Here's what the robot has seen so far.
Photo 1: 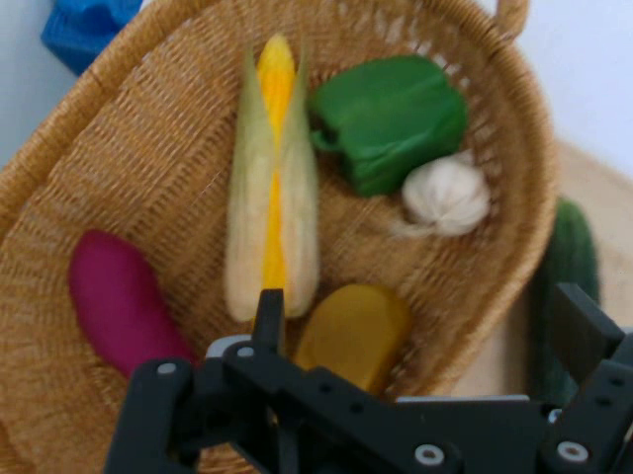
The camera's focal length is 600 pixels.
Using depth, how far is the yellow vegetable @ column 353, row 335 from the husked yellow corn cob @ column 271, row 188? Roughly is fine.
9cm
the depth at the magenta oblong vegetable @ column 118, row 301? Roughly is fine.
34cm
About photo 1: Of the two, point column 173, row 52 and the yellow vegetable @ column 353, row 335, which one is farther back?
point column 173, row 52
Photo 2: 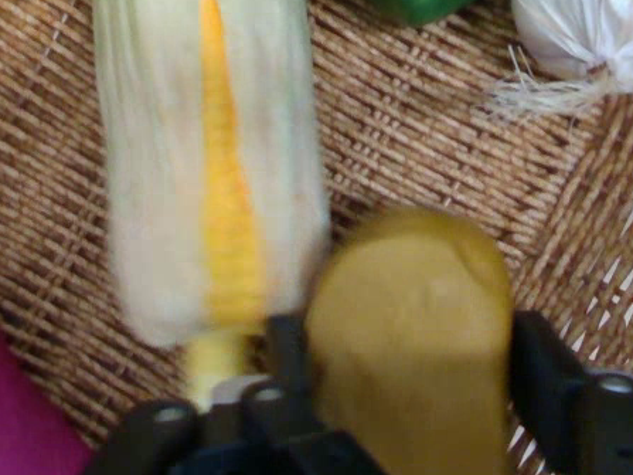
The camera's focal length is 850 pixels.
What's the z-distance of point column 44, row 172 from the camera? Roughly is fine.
24cm
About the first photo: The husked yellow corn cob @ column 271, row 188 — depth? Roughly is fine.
33cm
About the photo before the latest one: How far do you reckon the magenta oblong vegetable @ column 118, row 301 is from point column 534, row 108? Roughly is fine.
25cm
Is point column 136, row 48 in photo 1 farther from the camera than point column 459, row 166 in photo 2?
yep
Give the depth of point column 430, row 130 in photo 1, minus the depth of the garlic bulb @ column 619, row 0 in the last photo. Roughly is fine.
13cm
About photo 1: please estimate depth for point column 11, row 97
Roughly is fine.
48cm
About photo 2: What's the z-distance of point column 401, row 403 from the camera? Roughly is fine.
18cm
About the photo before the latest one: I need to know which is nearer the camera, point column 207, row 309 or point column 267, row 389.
point column 267, row 389
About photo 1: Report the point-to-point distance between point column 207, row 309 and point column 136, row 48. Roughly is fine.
17cm
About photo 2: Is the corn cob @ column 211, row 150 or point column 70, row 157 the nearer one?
the corn cob @ column 211, row 150
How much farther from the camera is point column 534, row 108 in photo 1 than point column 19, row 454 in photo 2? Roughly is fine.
11cm
